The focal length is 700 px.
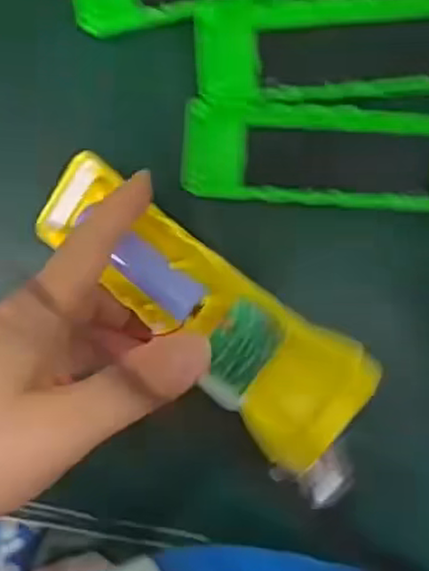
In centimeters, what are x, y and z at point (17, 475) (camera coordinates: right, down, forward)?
(-6.2, 6.0, 21.7)

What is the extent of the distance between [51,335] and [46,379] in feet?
0.05

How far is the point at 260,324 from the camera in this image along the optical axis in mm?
284

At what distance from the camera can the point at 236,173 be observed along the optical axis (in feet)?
1.10

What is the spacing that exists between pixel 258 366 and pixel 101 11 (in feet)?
0.57

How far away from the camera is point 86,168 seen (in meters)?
0.32

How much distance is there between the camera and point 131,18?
1.065 ft

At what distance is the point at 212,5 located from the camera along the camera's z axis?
0.32 meters

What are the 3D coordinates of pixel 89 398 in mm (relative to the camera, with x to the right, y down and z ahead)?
(-41, 37, 228)

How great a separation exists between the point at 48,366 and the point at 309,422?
0.377 ft

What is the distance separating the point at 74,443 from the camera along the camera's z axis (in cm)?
22.5

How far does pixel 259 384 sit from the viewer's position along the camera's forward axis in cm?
28.7

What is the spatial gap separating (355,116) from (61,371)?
0.586 ft

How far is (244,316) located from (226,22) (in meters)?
0.14

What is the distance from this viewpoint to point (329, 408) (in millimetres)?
289

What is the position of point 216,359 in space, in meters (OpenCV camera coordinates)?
(0.001, 0.030, 0.288)

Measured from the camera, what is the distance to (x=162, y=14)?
12.79 inches
